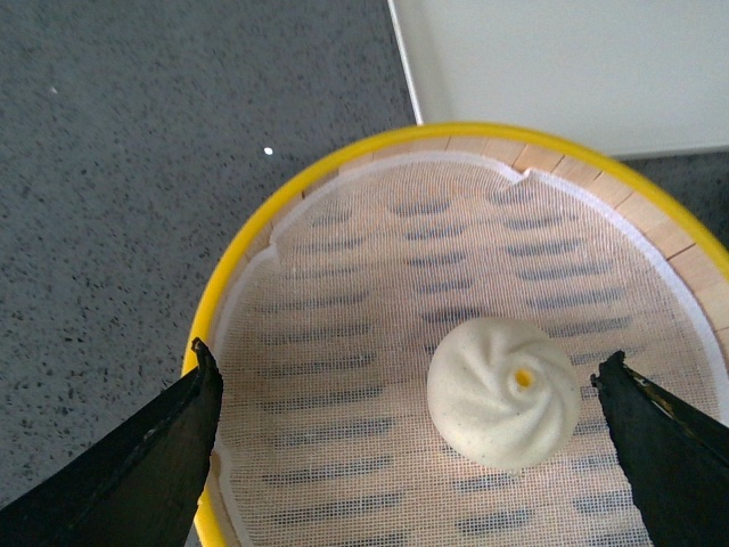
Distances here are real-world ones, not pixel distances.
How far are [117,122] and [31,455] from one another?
18.1 centimetres

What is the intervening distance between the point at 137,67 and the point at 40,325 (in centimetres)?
16.8

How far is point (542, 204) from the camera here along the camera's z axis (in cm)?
21.5

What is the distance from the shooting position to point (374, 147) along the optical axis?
0.186 meters

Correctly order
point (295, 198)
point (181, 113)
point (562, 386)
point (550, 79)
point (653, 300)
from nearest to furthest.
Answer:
point (562, 386) → point (295, 198) → point (653, 300) → point (181, 113) → point (550, 79)

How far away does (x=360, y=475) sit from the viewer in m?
0.170

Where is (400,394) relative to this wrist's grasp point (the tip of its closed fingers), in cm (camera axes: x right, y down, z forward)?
(0.6, 2.5, 8.2)

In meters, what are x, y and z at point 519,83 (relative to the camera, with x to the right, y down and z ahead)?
(0.099, -0.124, 0.285)

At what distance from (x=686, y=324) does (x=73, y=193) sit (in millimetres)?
307

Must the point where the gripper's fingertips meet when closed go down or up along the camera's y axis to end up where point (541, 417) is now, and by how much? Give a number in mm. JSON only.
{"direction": "down", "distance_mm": 25}

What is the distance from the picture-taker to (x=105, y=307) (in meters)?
0.220

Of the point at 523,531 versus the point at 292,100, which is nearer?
the point at 523,531

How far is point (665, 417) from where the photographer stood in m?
0.080

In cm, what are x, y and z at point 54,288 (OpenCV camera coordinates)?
(-15.2, 0.4, 22.2)

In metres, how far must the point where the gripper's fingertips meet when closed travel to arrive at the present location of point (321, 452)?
0.086

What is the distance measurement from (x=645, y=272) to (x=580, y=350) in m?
0.048

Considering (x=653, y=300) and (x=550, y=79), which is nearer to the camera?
(x=653, y=300)

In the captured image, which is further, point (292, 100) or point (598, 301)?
point (292, 100)

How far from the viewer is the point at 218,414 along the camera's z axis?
0.325 feet

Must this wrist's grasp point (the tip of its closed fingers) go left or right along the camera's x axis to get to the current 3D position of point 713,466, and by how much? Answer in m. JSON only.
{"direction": "right", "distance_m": 0.046}

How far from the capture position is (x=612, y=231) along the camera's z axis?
207 millimetres

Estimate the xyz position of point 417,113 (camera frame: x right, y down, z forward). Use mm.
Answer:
(31, -97, 262)

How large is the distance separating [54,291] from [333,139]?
0.164 meters

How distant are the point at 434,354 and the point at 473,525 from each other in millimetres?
64

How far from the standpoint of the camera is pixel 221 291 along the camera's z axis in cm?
16.1

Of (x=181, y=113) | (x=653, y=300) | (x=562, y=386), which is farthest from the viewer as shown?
(x=181, y=113)

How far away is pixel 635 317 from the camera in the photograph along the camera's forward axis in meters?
0.201
